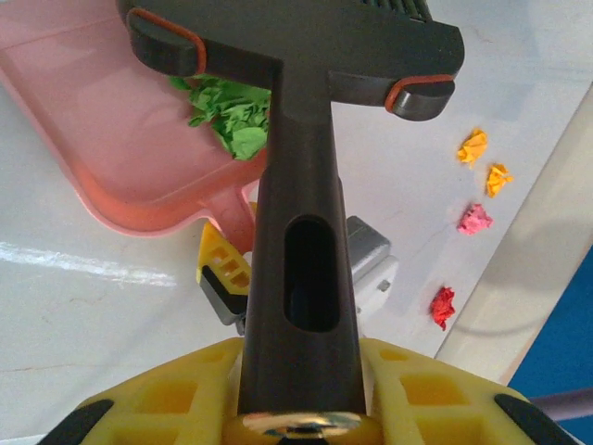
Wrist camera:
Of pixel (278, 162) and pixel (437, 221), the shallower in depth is pixel (278, 162).
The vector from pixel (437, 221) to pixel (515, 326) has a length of 391mm.
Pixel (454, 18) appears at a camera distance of 355mm.
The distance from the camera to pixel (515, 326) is 726mm.
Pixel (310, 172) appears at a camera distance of 100mm.
